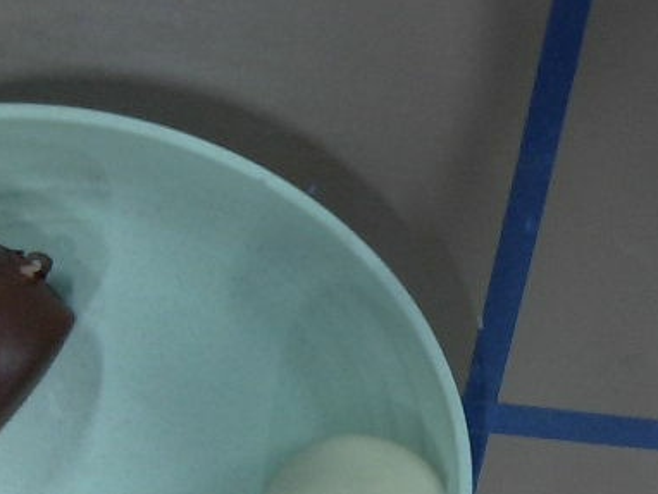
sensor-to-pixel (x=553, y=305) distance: 0.213 m.
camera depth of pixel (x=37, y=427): 0.215 m.
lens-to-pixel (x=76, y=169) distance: 0.188 m.
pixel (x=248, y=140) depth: 0.198 m.
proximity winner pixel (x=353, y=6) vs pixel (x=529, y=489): Pixel (x=353, y=6).
